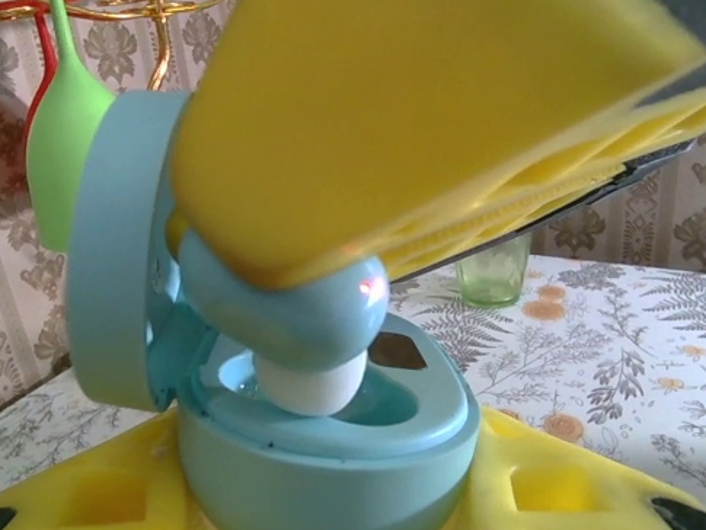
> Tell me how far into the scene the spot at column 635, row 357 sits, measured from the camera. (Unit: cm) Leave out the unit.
49.6
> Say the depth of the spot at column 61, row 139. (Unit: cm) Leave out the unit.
33.2
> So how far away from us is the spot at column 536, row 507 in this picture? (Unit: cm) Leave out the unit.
7.2
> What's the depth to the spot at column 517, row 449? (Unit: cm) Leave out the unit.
7.4
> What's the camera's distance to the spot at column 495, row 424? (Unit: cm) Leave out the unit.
8.0
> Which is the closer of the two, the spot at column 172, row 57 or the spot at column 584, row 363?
spot at column 584, row 363
